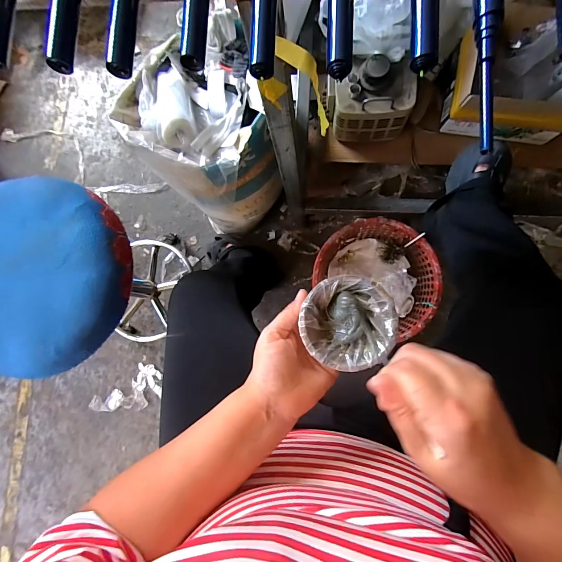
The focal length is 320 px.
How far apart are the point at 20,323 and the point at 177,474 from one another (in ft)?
1.257

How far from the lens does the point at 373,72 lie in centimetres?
73.8

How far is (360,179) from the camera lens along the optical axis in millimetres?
982

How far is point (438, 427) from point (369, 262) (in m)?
0.673

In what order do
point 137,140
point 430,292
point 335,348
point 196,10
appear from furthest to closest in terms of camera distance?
point 430,292 > point 137,140 > point 335,348 > point 196,10

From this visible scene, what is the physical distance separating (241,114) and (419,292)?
0.568 meters

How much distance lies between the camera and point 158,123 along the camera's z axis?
647 millimetres

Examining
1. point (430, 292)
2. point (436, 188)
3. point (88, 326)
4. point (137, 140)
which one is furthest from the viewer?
point (436, 188)

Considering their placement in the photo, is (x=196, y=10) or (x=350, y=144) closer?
(x=196, y=10)

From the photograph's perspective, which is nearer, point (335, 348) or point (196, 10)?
point (196, 10)

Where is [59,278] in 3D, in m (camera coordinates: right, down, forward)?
(-0.338, -0.004, 0.493)

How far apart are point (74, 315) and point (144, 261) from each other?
59.9 cm

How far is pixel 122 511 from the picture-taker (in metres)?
0.278

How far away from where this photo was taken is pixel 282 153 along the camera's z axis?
0.545 metres

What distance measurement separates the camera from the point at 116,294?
0.519m

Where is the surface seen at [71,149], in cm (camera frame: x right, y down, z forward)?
(-72.3, -45.4, 111.0)

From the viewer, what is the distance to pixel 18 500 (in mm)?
1003

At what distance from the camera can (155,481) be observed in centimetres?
28.4

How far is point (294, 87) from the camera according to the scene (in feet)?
2.902

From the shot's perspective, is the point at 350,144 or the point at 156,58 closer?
the point at 156,58

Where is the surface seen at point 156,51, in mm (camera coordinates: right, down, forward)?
(-269, -496, 698)

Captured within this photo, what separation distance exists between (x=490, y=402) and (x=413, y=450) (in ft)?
0.177

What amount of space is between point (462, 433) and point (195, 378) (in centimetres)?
40.3
